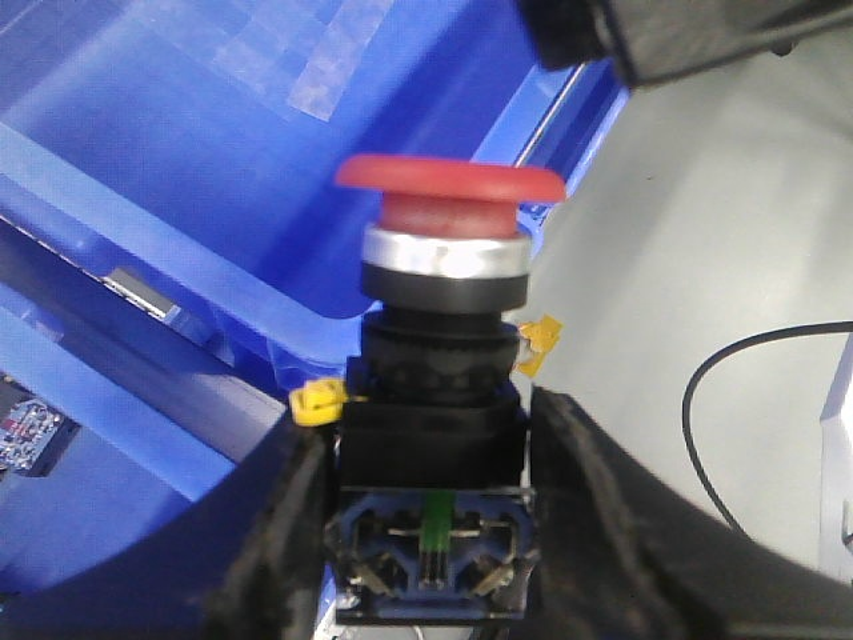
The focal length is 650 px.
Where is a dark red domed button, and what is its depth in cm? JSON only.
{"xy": [440, 199], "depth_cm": 10.5}
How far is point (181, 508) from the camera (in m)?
0.340
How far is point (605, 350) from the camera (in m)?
1.305
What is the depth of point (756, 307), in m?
1.367
